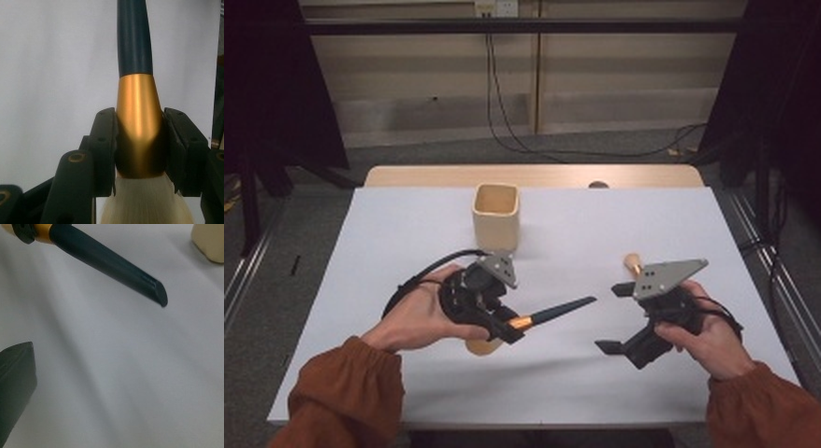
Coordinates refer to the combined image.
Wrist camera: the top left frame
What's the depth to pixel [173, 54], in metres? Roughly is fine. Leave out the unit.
0.24
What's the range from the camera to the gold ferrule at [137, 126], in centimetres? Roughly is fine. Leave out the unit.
8
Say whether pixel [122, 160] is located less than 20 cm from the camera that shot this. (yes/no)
Yes.
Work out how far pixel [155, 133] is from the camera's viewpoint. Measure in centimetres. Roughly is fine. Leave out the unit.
8
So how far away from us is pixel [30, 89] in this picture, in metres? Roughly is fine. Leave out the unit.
0.21
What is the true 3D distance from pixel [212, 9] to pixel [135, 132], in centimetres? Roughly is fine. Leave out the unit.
27
